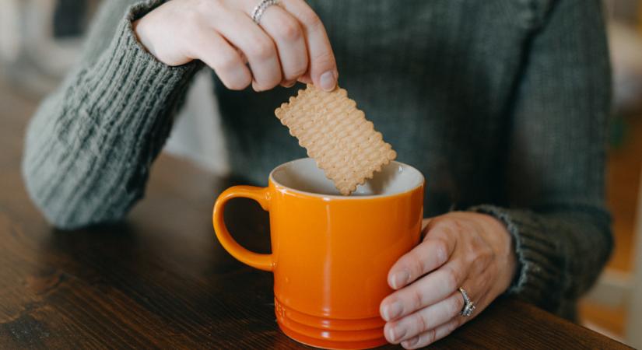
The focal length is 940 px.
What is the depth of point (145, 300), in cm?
58.4
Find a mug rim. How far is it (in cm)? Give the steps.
Pixel: (342, 196)
Edges: (268, 180), (422, 185)
Size in pixels = sqrt((422 - 268)^2 + (185 - 180)^2) = 154 px
Real size ≈ 8.3 cm
Distance = focal length * real size / size in pixels = 940 * 8.3 / 154 = 50.7 cm
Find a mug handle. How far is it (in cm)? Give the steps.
Pixel: (226, 234)
Edges: (234, 186), (248, 264)
Size in pixels = sqrt((248 - 234)^2 + (264 - 186)^2) = 79 px
Real size ≈ 4.7 cm
Distance = focal length * real size / size in pixels = 940 * 4.7 / 79 = 55.9 cm
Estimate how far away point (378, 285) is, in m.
0.522
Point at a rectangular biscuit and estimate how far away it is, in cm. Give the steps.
Pixel: (336, 135)
Edges: (292, 96), (373, 173)
Size in pixels = sqrt((373 - 292)^2 + (173 - 96)^2) = 112 px
Real size ≈ 6.4 cm
Distance = focal length * real size / size in pixels = 940 * 6.4 / 112 = 53.7 cm
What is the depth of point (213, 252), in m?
0.653
